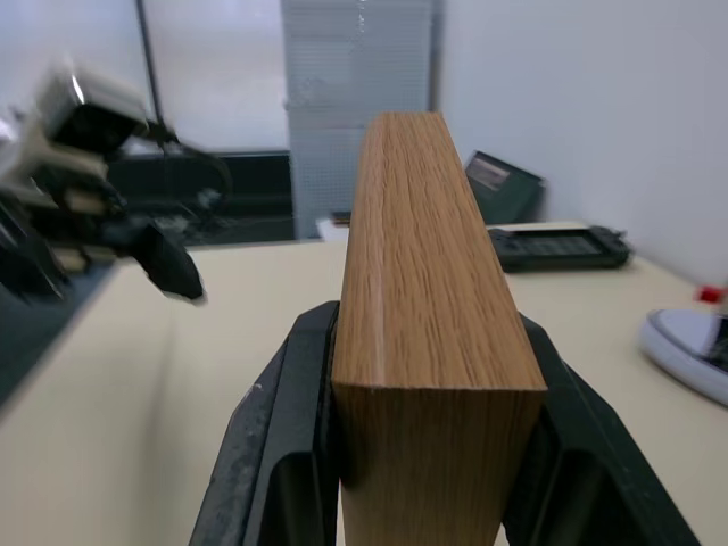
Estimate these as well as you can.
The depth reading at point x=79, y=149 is 0.238 meters.
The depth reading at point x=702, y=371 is 0.379 meters.
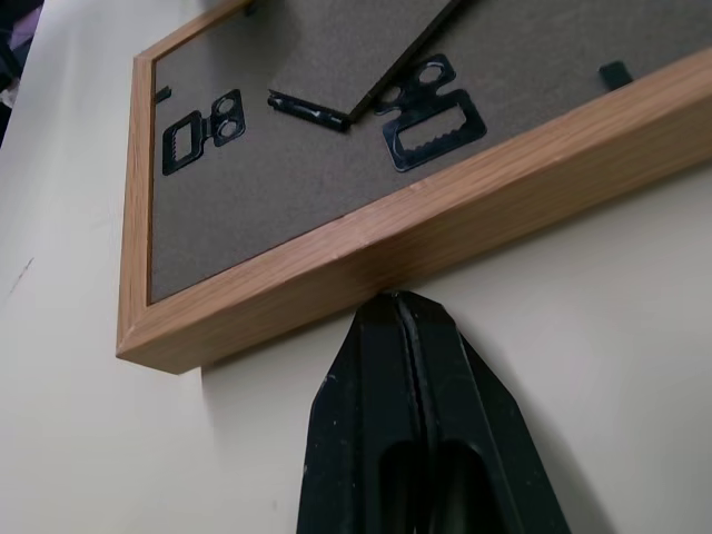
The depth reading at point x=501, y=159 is 0.079 meters.
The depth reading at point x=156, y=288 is 0.106 meters.
